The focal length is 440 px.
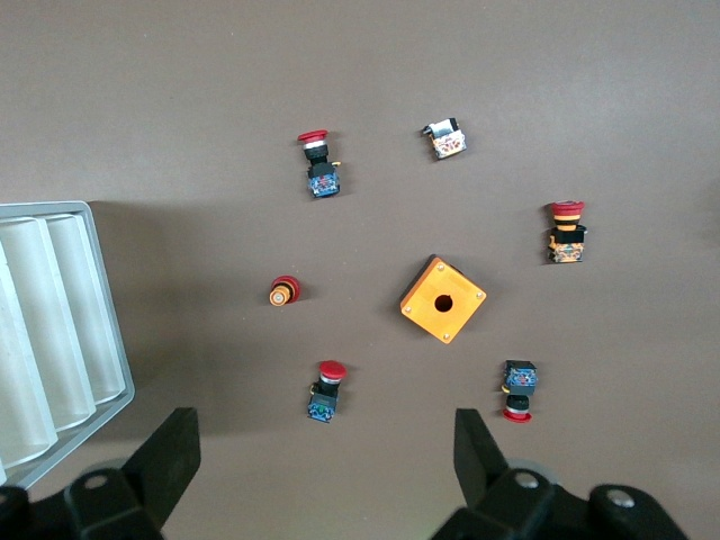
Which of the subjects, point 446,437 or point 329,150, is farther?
point 446,437

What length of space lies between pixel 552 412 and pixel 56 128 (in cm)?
76.5

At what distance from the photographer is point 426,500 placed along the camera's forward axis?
2.110 ft

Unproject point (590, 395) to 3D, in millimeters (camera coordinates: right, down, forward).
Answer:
(314, 167, 599)

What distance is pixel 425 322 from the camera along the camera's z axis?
20.65 inches

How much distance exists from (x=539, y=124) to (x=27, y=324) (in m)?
0.638

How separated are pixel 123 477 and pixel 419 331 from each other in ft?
1.650

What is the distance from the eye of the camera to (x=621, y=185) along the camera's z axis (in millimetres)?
542

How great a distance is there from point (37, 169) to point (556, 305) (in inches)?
27.88

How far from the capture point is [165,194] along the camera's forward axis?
568 mm

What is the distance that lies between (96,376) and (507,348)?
55.2 cm

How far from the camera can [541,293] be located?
57.4 centimetres

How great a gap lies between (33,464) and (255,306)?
291 mm

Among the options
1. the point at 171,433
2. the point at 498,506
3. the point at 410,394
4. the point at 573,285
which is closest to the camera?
the point at 498,506

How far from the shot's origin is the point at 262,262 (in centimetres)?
58.1

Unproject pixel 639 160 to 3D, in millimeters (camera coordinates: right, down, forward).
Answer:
(342, -142, 536)

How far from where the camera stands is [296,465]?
2.099 feet

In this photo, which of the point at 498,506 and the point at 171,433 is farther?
the point at 171,433

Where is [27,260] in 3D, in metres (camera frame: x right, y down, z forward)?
(-0.379, -0.016, 0.488)

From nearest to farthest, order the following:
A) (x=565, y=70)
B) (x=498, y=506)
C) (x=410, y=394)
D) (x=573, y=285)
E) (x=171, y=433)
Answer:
(x=498, y=506)
(x=171, y=433)
(x=565, y=70)
(x=573, y=285)
(x=410, y=394)

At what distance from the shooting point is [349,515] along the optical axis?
2.145 ft

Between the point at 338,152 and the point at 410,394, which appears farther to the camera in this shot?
the point at 410,394

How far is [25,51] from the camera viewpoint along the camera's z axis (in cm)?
54.1
